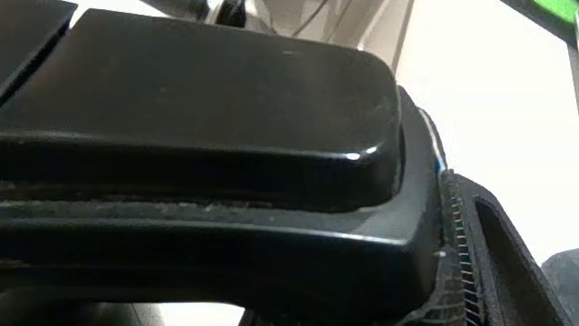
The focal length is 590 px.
- What depth would a depth sensor at the camera report for the surface at (22, 163), in centimeters? Number only.
= 6.1
- For my depth test, please say which of the surface at (539, 181) and the surface at (84, 78) is the farther object.
= surface at (539, 181)
- What's the camera's distance to the surface at (9, 64), in centimeters? Number only.
= 7.2
- Find the depth of the surface at (115, 63). (in centimeters) Number only.
= 7.6
- I want to know how far the surface at (115, 63) is from the surface at (22, 163). (in centimeters) Number only.
= 2.0
